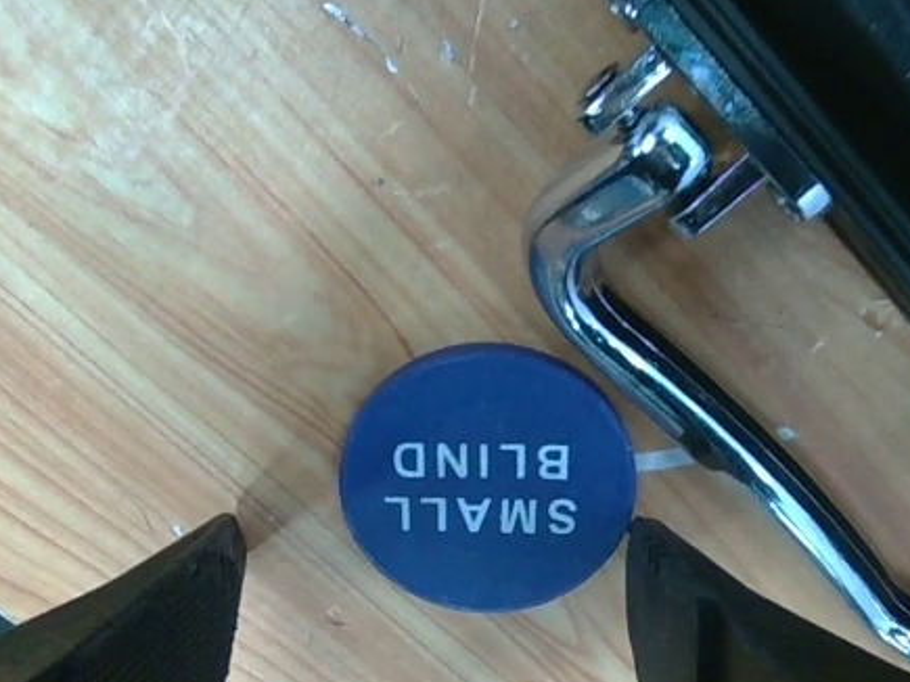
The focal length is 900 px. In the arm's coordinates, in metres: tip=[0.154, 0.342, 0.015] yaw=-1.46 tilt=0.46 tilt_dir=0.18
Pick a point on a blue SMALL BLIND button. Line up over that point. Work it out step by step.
Blue SMALL BLIND button: at (490, 455)
Spot straight below the gripper: (437, 542)
Offset right in the image ≈ 0.008 m
Offset up in the image ≈ 0.019 m
Image right, in the arm's axes = (cos(yaw), sin(yaw)) = (cos(-1.46), sin(-1.46)) = (0.111, -0.994)
Image up, in the arm's axes = (-sin(yaw), cos(yaw)) = (0.994, 0.111)
Move = offset right × image right + offset up × image up = 0.008 × (0.111, -0.994) + 0.019 × (0.994, 0.111) = (0.020, -0.006) m
New position = tip + move = (0.154, 0.342) + (0.020, -0.006) = (0.174, 0.336) m
Length of the move = √(0.020² + (-0.006)²) = 0.021 m
Lined up to begin with (within 0.02 m)? 0.021 ≥ 0.02, so no
